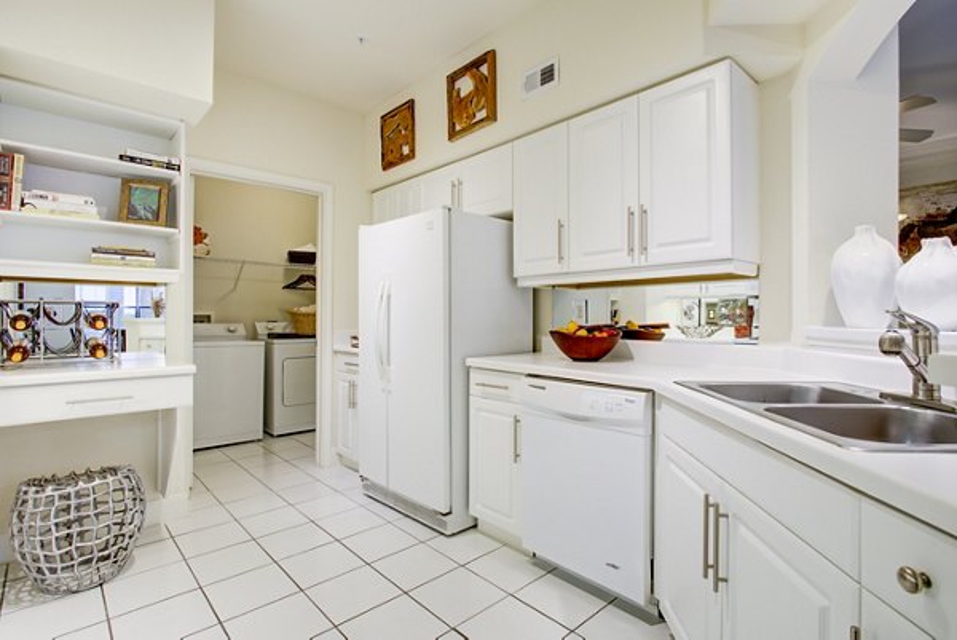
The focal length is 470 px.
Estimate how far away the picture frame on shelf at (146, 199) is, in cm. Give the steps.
Edge pixels: (118, 202), (168, 202)
Physical size ≈ 27.2 cm
Size in the image = 168 - 118 = 50 px
Distance from the camera = focal length × physical size / size in the image = 470 × 27.2 / 50 = 255.7 cm
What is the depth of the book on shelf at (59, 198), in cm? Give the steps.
Edge pixels: (23, 194), (95, 201)
Physical size ≈ 35.3 cm
Size in the image = √((95 - 23)² + (201 - 194)²) = 72 px
Distance from the camera = focal length × physical size / size in the image = 470 × 35.3 / 72 = 230.4 cm
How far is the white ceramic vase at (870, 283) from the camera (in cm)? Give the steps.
Edge pixels: (866, 224), (866, 329)
Physical size ≈ 37.8 cm
Size in the image = 329 - 224 = 105 px
Distance from the camera = focal length × physical size / size in the image = 470 × 37.8 / 105 = 169.2 cm
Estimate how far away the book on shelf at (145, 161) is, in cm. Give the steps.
Edge pixels: (118, 155), (180, 167)
Physical size ≈ 34.1 cm
Size in the image = √((180 - 118)² + (167 - 155)²) = 63 px
Distance from the camera = focal length × physical size / size in the image = 470 × 34.1 / 63 = 254.4 cm
